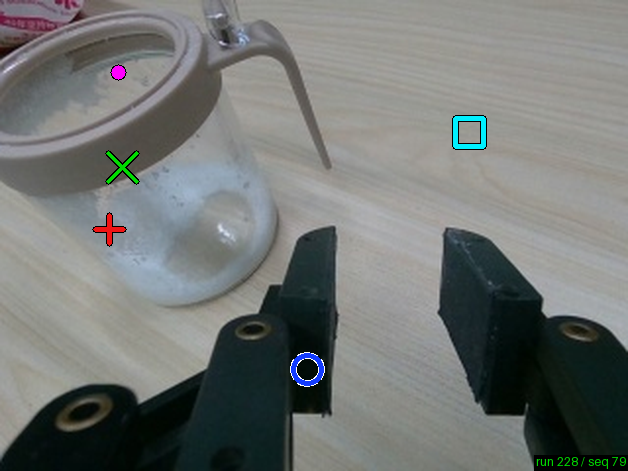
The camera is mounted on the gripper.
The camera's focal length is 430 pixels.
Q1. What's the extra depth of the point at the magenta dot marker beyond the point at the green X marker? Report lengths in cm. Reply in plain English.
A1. By about 4.4 cm.

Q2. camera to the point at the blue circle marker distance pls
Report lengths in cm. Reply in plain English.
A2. Its depth is about 7.7 cm.

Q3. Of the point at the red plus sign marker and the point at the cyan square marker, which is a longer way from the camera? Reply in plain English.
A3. That's the point at the cyan square marker.

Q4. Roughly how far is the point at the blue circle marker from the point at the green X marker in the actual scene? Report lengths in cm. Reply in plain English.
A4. Looks like 8.6 cm.

